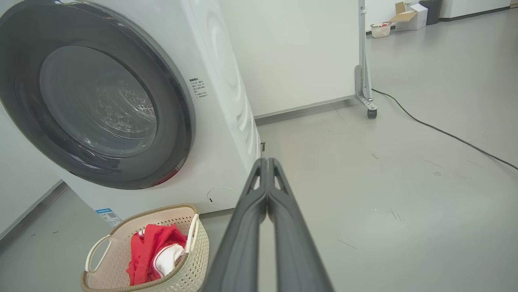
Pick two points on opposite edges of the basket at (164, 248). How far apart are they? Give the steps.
Physical size ≈ 31.8 cm
Edges: (92, 248), (208, 248)
Size in the image = 208 − 92 = 116 px
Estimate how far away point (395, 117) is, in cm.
92.1
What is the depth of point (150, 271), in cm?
48.9
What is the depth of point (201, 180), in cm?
61.0
